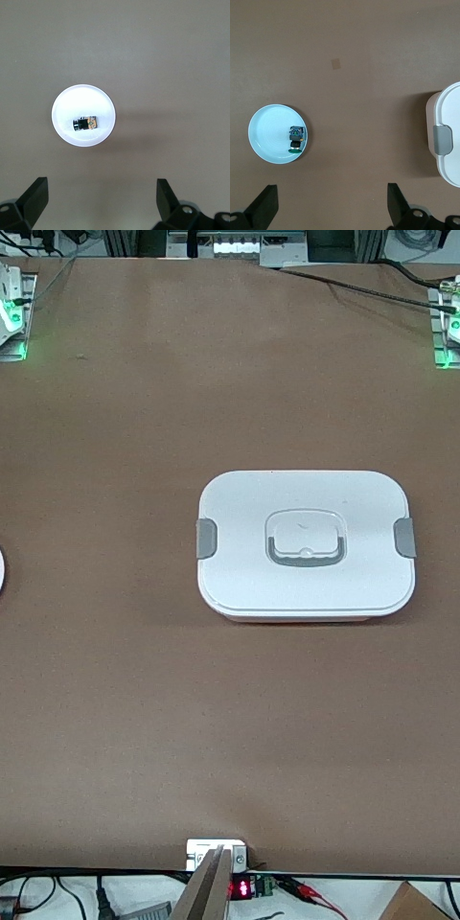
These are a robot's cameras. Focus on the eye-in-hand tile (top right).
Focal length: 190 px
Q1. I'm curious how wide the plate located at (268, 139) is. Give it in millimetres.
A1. About 186mm.

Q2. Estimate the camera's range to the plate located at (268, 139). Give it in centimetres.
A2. About 58.0cm.

